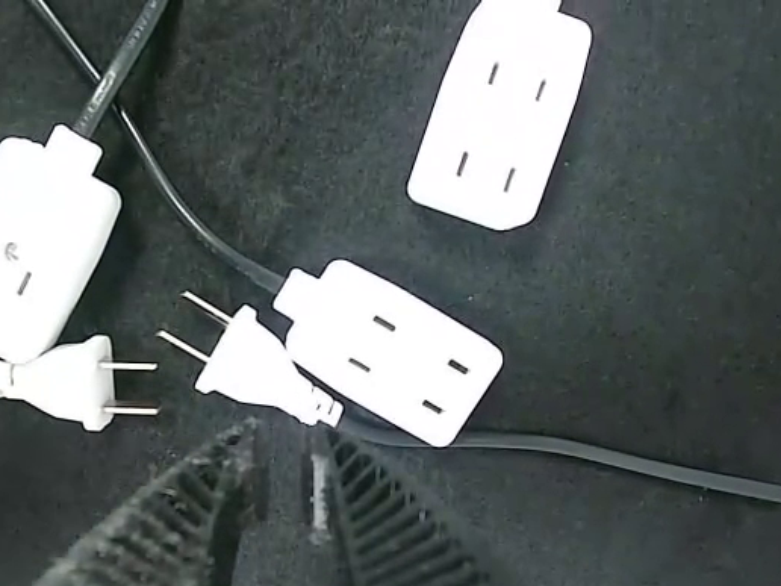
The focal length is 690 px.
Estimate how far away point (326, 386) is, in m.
0.184
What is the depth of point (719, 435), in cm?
19.0
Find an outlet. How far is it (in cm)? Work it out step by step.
Location: (515, 71)
Endpoints: (440, 86), (565, 129)
Span in the image = √((565 − 440)² + (129 − 86)²) = 132 px
Actual span ≈ 3.1 cm
Distance = focal length × actual span ÷ span in the image = 690 × 3.1 ÷ 132 = 16.2 cm
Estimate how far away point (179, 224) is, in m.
0.181
